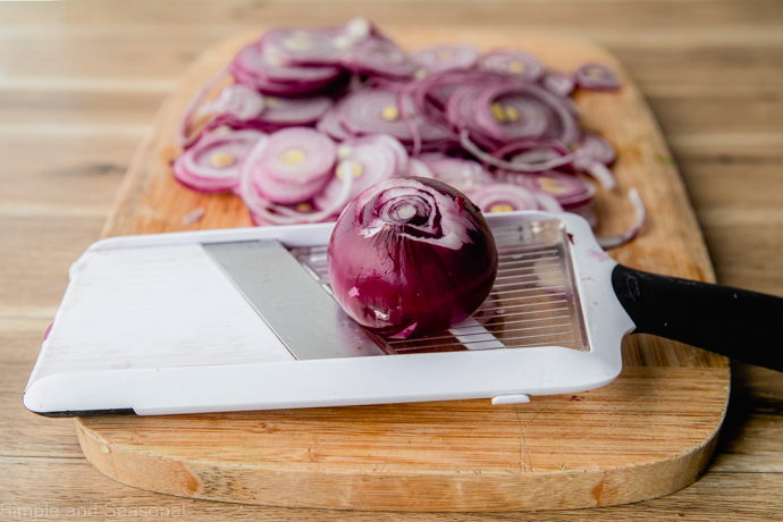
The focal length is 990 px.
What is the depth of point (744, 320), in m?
0.385
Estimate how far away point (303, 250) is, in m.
0.422
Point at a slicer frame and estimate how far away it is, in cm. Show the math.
Position in the image: (333, 371)
Edge pixels: (33, 371), (632, 326)
Size in the image = √((632 - 33)² + (371 - 326)²) = 601 px
True size ≈ 22.4 cm
Distance from the camera = focal length × true size / size in the image = 990 × 22.4 / 601 = 36.9 cm
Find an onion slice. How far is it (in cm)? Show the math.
Position in the image: (215, 160)
Edge pixels: (178, 180), (262, 133)
Size in the image = √((262 - 178)² + (180 - 133)²) = 96 px
True size ≈ 5.0 cm
Distance from the camera = focal length × true size / size in the image = 990 × 5.0 / 96 = 51.6 cm
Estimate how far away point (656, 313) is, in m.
0.389
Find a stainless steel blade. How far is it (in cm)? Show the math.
Position in the image: (291, 301)
Edge pixels: (204, 244), (363, 355)
Size in the image = √((363 - 204)² + (355 - 244)²) = 194 px
True size ≈ 7.8 cm
Distance from the camera = focal length × true size / size in the image = 990 × 7.8 / 194 = 39.8 cm
